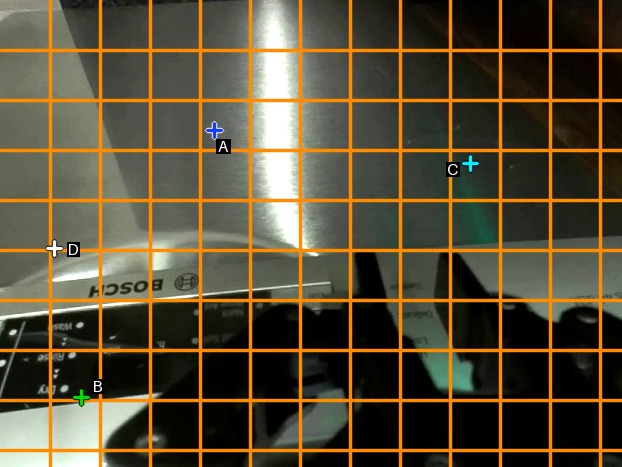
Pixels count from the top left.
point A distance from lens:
15.6 in
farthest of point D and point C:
point C
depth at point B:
7.6 in
